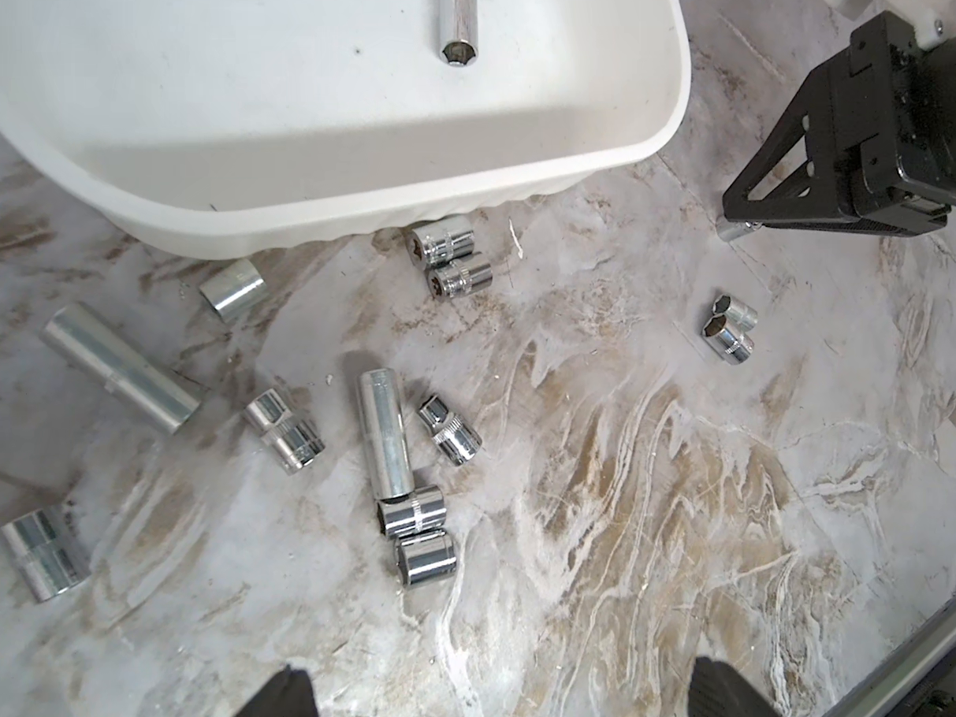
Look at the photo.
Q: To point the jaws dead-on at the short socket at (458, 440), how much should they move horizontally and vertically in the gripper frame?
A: Aligning the claw with the short socket at (458, 440) in the end effector's frame takes 0.8 in to the left and 1.1 in down.
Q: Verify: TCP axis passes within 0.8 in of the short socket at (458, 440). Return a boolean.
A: False
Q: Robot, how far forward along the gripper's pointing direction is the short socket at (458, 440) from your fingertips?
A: To be level with the short socket at (458, 440), the gripper must still advance 5.0 in.
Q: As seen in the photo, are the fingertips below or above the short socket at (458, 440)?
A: The fingertips appear below the short socket at (458, 440) in the photo.
